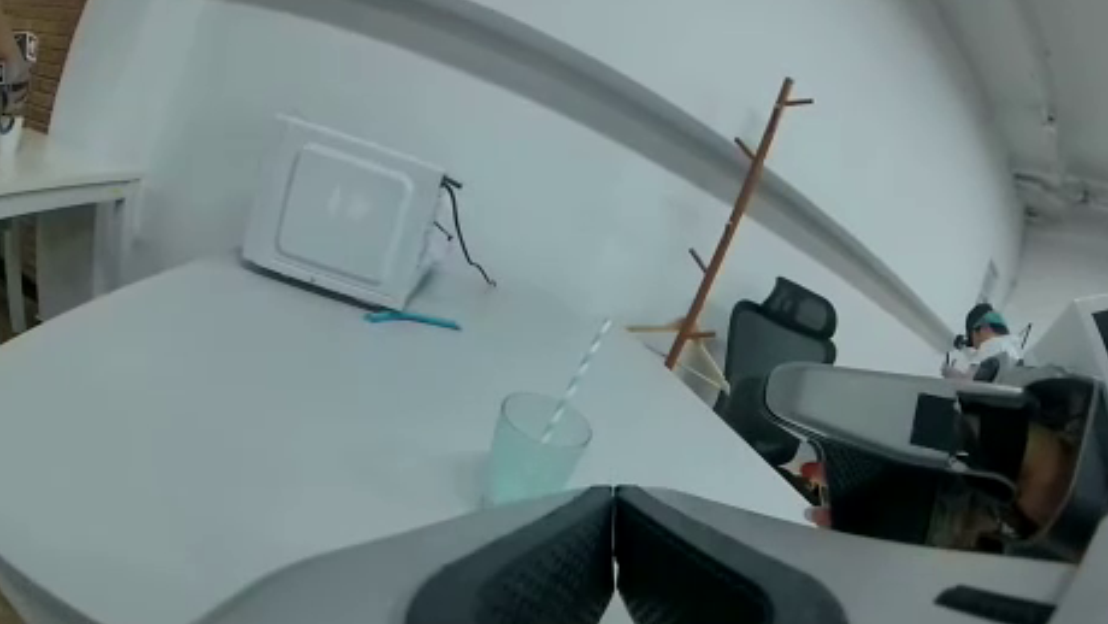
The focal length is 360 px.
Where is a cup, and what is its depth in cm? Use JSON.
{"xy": [526, 466], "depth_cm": 25.9}
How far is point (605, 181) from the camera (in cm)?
118.9
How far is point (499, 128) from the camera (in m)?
1.04
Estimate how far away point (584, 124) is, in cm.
111.3
